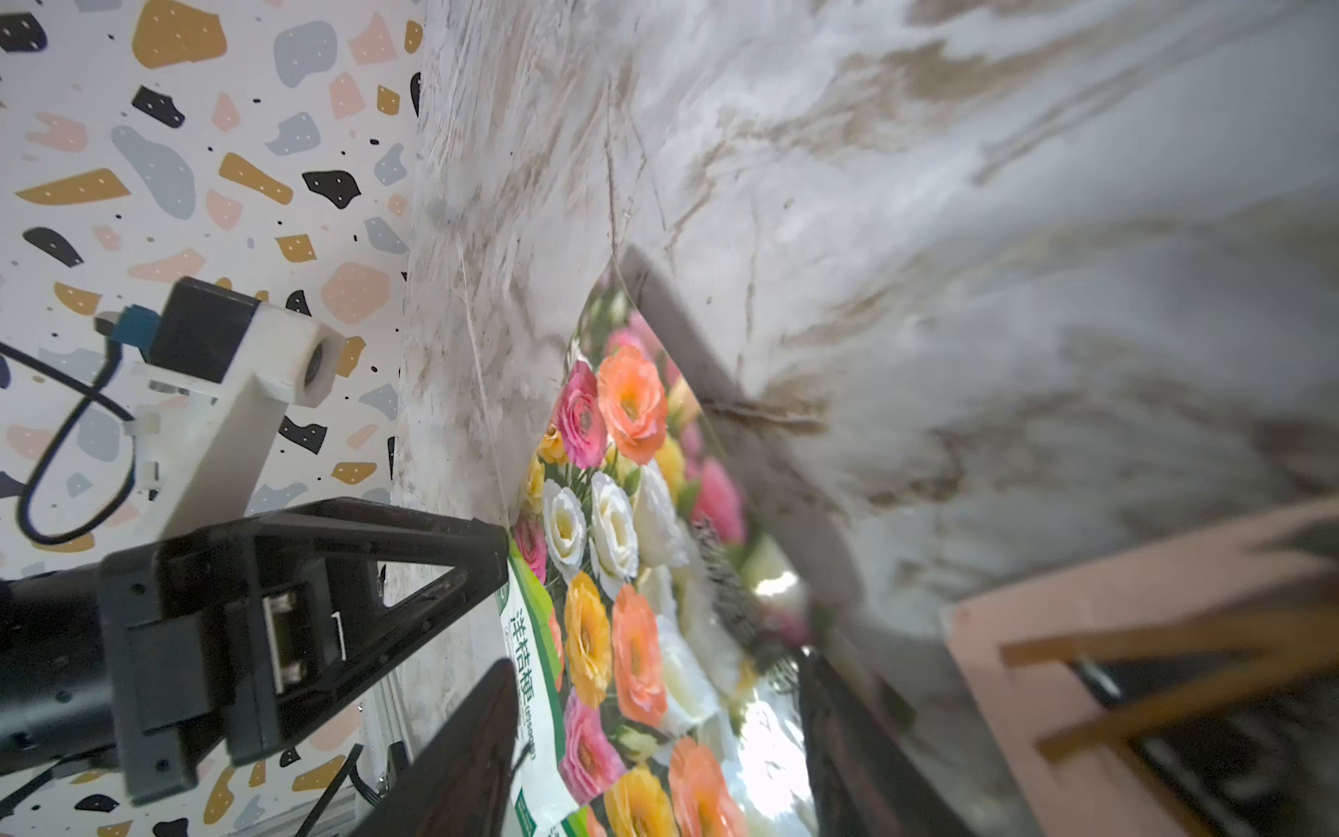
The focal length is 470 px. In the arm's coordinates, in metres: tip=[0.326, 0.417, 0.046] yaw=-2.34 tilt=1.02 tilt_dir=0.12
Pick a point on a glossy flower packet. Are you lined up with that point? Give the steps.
Glossy flower packet: at (653, 600)
Where the gripper would land if lowered vertically: (724, 661)
Gap right in the picture ≈ -0.023 m
Gap up in the picture ≈ 0.008 m
Picture right, in the arm's axes = (cos(yaw), sin(yaw)) = (cos(-2.34), sin(-2.34)) = (-0.696, -0.718)
Picture up, in the arm's axes = (-sin(yaw), cos(yaw)) = (0.718, -0.696)
Move = gap right × picture right + gap up × picture up = -0.023 × (-0.696, -0.718) + 0.008 × (0.718, -0.696) = (0.022, 0.011) m
Goal = tip + move = (0.326, 0.417) + (0.022, 0.011) = (0.348, 0.428) m
Length of the move = √(0.022² + 0.011²) = 0.025 m
Lined up (within 0.02 m)? 0.025 ≥ 0.02, so no
